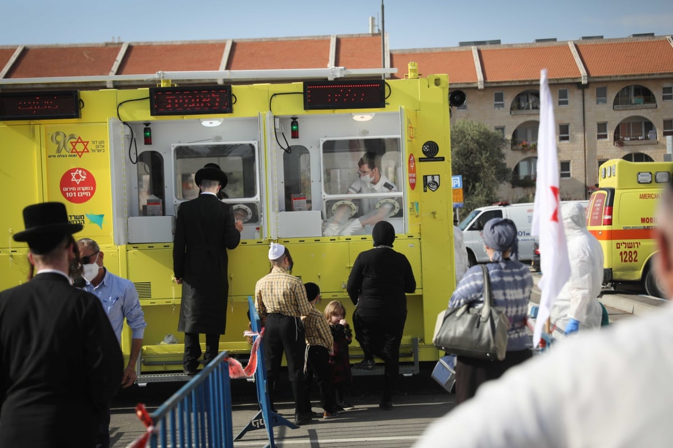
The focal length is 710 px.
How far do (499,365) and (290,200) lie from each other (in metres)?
4.14

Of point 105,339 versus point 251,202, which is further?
point 251,202

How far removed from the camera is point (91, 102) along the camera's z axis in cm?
782

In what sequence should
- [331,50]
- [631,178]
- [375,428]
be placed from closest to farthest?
1. [375,428]
2. [631,178]
3. [331,50]

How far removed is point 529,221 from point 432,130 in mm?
16644

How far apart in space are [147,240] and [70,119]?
1576mm

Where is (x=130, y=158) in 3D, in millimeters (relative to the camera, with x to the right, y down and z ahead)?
(-2349, -741, 8062)

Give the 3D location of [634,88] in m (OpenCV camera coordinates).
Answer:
(24.25, -11.06, 57.66)

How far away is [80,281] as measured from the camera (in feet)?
18.0

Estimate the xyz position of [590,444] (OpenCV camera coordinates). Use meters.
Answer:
(0.42, 0.36, 1.16)

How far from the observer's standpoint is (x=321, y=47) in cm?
5269

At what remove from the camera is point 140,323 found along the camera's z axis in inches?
222

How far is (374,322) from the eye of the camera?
292 inches

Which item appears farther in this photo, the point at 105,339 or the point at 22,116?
the point at 22,116

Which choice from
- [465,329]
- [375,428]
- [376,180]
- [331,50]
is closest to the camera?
[465,329]

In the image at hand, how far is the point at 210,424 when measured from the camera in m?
4.00

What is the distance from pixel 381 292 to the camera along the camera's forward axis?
7355 mm

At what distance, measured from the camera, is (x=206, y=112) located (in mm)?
7699

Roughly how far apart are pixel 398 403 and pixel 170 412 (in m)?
4.87

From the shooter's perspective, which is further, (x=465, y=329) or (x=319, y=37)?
(x=319, y=37)

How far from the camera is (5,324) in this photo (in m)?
3.34

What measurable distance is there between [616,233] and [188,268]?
11.0m

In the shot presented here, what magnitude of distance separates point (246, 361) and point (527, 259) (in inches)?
701
